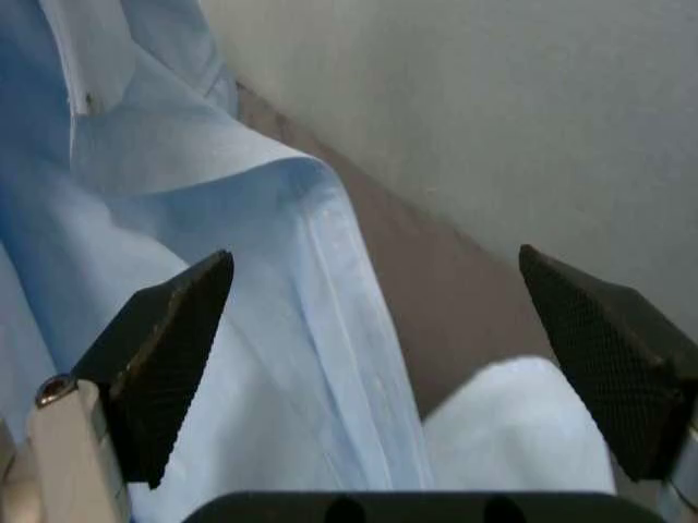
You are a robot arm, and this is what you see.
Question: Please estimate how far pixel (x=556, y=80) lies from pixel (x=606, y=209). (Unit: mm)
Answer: Roughly 87 millimeters.

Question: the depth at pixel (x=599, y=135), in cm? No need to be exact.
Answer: 27 centimeters from the camera.

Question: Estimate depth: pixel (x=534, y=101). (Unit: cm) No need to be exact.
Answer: I'd estimate 29 centimeters.

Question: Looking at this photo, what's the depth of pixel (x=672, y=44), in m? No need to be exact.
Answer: I'd estimate 0.22 meters.

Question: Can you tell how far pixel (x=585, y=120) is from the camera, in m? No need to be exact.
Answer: The depth is 0.27 meters.

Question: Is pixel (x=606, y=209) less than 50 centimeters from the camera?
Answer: yep

